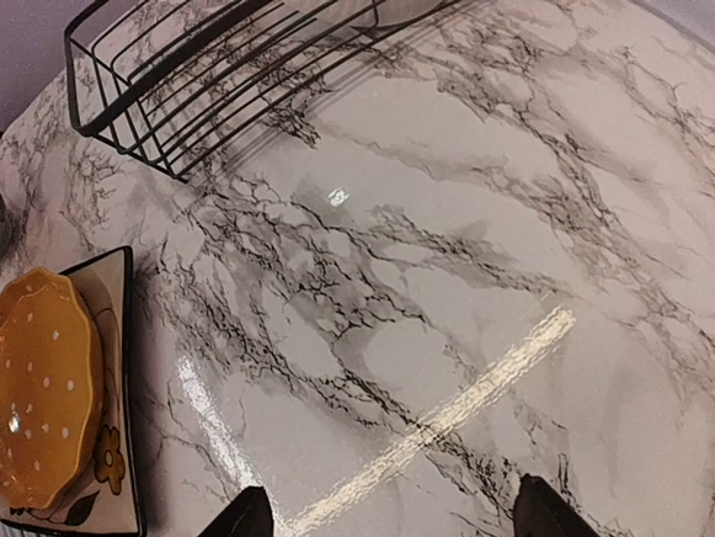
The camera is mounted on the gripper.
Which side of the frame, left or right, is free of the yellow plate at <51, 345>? Right
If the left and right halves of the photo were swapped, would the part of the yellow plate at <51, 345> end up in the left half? No
